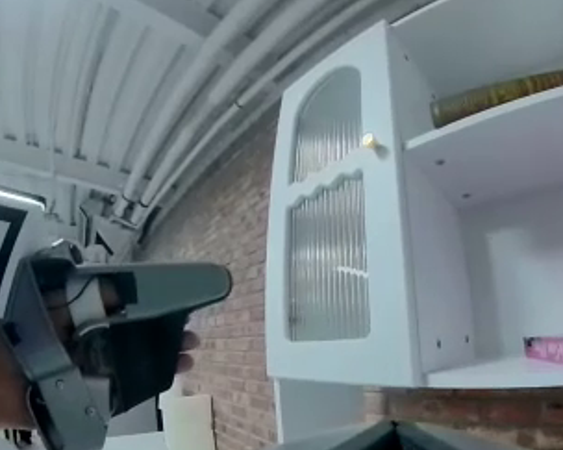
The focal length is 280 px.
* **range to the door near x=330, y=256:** 426 mm
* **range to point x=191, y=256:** 1980 mm
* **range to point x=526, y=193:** 392 mm
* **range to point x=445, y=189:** 442 mm
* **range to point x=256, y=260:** 1253 mm
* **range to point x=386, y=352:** 287 mm
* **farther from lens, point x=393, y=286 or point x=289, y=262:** Point x=289, y=262
